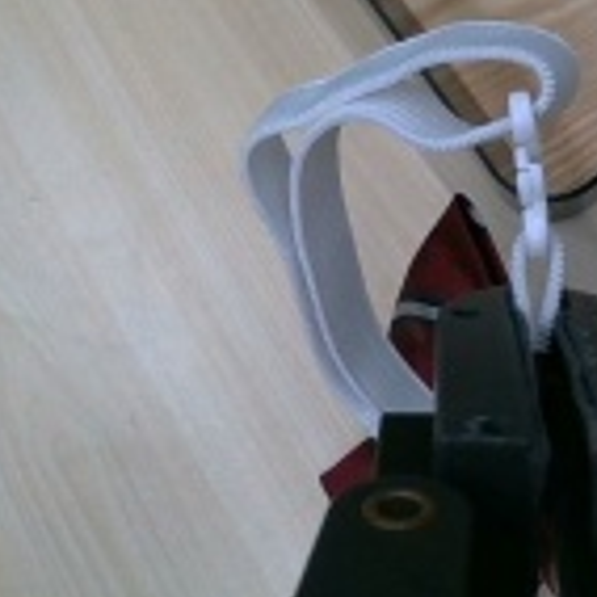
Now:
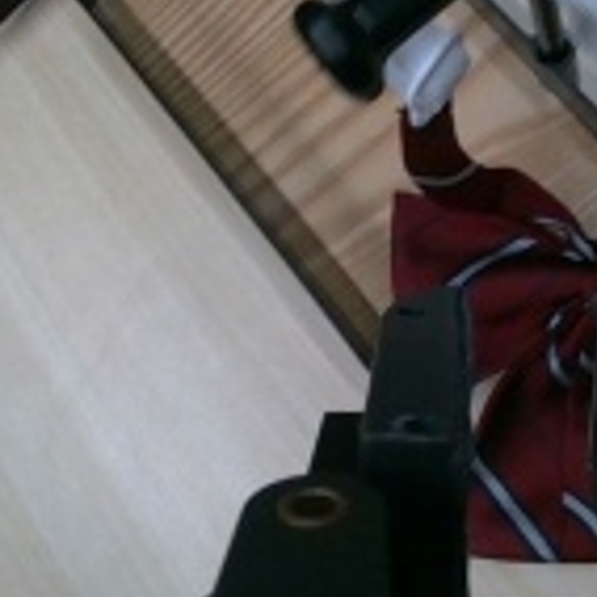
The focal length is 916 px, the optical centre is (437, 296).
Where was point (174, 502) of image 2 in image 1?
[267, 314]
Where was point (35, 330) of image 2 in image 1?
[128, 130]
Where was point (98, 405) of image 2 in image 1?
[192, 211]
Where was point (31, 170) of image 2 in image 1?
out of view
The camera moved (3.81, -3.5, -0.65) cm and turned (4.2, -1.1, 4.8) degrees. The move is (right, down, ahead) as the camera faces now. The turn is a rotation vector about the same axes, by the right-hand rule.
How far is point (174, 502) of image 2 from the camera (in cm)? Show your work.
Same point in image 1: (267, 314)
Lens distortion: small
With the camera's turn undone = (267, 314) rotated by (-4.2, 1.1, -4.8) degrees = (289, 395)
Parallax in x = 289 - 174 = 115 px
Pixels from centre = 289 - 437 = -148 px
Depth = (focal length * move right - pixels from centre * move ahead) / parallax = (916 * 3.81 - (-148) * (-0.65)) / 115 = (3489.96 - 96.2) / 115 = 3393.76 / 115 = 29.5 cm
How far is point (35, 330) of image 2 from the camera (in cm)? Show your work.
Same point in image 1: (128, 130)
Lens distortion: small
With the camera's turn undone = (128, 130) rotated by (-4.2, 1.1, -4.8) degrees = (140, 224)
Parallax in y = 224 - 330 = -106 px
Pixels from centre = 224 - 296 = -72 px
Depth = (focal length * move down - pixels from centre * move ahead) / parallax = (916 * (-3.5) - (-72) * (-0.65)) / (-106) = (-3206 - 46.8) / (-106) = -3252.8 / (-106) = 30.7 cm
